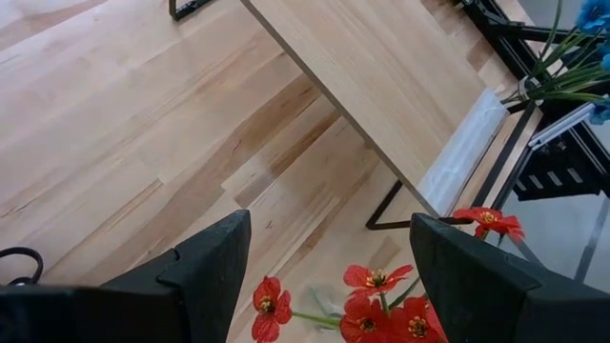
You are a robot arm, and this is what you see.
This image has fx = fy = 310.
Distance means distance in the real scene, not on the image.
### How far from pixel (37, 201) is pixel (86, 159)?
Somewhere around 6.1 cm.

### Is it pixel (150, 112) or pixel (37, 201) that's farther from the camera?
I'd go with pixel (150, 112).

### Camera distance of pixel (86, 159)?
Approximately 34.1 cm.

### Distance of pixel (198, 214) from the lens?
Estimated at 37.4 cm.

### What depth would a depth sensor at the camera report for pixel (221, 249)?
That's 7.5 cm.

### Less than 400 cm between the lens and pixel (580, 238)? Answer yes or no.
yes

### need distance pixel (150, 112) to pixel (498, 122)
The distance is about 43.8 cm.

